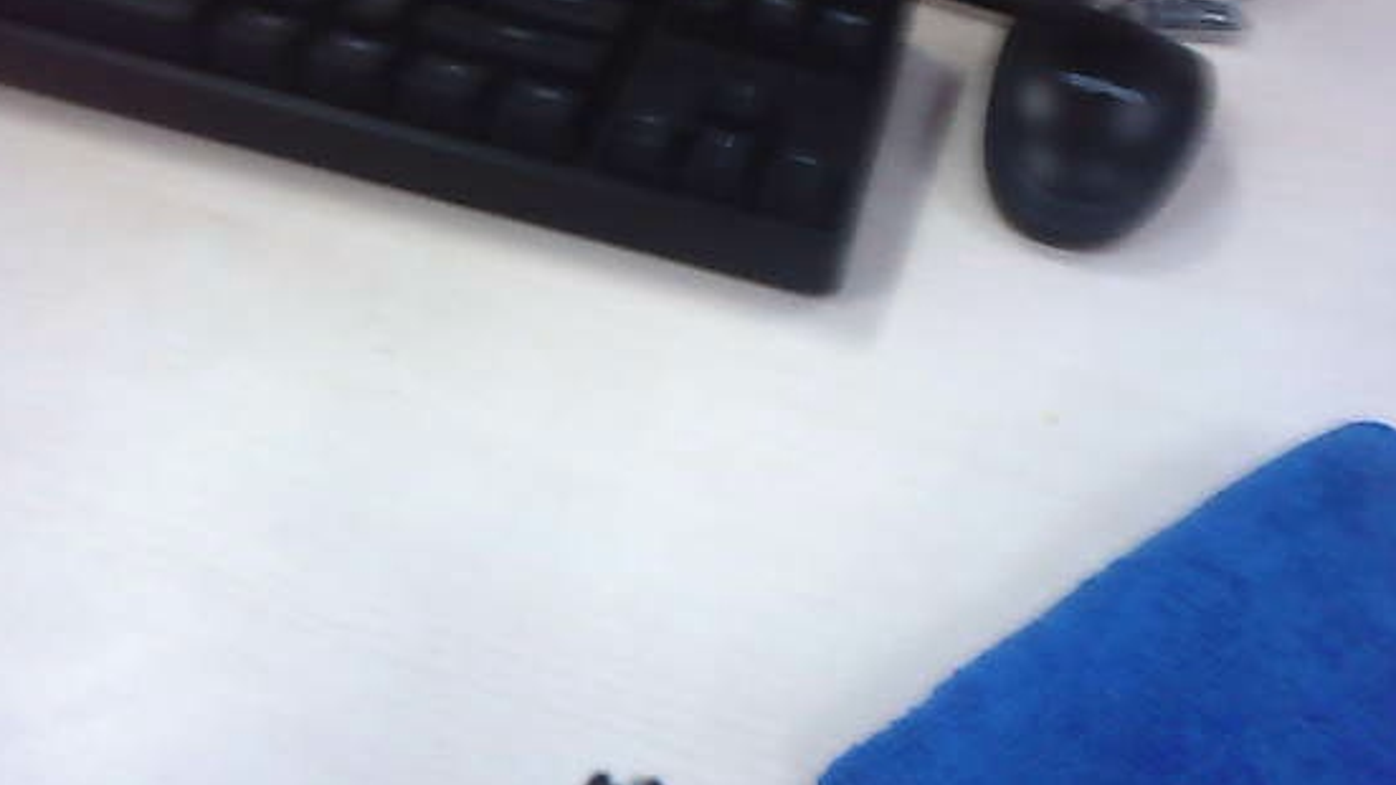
Q: If the camera turned away from the black mouse by mistake, from which edge of the view would the black mouse leave, right or left?
A. left
B. right
A: B
Q: Which side edge of the frame is the black mouse closest to: right or left?
A. left
B. right
A: B
